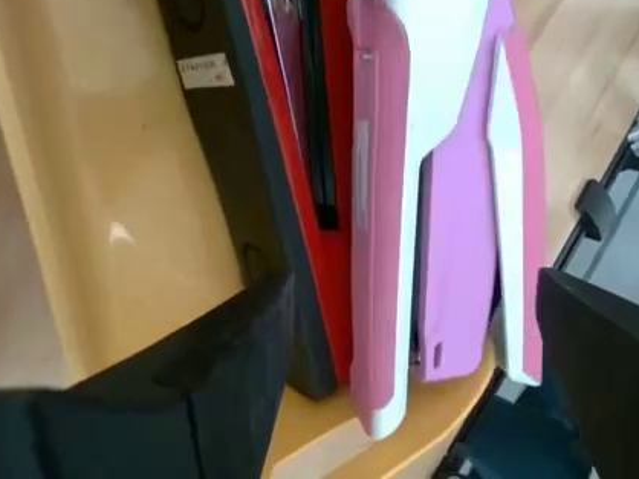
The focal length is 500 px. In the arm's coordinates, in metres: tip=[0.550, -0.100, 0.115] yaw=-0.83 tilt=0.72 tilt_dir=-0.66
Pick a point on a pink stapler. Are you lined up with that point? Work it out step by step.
Pink stapler: at (433, 173)
Where the gripper would land if lowered straight down: (251, 222)
Gap right in the image ≈ 0.041 m
Gap up in the image ≈ 0.018 m
Image right, in the arm's axes = (cos(yaw), sin(yaw)) = (cos(-0.83), sin(-0.83)) = (0.675, -0.738)
Image up, in the arm's axes = (-sin(yaw), cos(yaw)) = (0.738, 0.675)
Move = gap right * image right + gap up * image up = 0.041 * (0.675, -0.738) + 0.018 * (0.738, 0.675) = (0.041, -0.018) m
New position = tip + move = (0.550, -0.100) + (0.041, -0.018) = (0.591, -0.118) m
Length of the move = sqrt(0.041^2 + (-0.018)^2) = 0.045 m
Lined up (within 0.02 m)? 0.045 >= 0.02, so no
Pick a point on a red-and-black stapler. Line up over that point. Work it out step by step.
Red-and-black stapler: at (295, 158)
Where the gripper would land if lowered straight down: (251, 222)
Gap right in the image ≈ 0.010 m
Gap up in the image ≈ 0.023 m
Image right, in the arm's axes = (cos(yaw), sin(yaw)) = (cos(-0.83), sin(-0.83)) = (0.675, -0.738)
Image up, in the arm's axes = (-sin(yaw), cos(yaw)) = (0.738, 0.675)
Move = gap right * image right + gap up * image up = 0.010 * (0.675, -0.738) + 0.023 * (0.738, 0.675) = (0.024, 0.008) m
New position = tip + move = (0.550, -0.100) + (0.024, 0.008) = (0.574, -0.092) m
Length of the move = sqrt(0.024^2 + 0.008^2) = 0.025 m
Lined up before moving (within 0.02 m)? 0.025 >= 0.02, so no
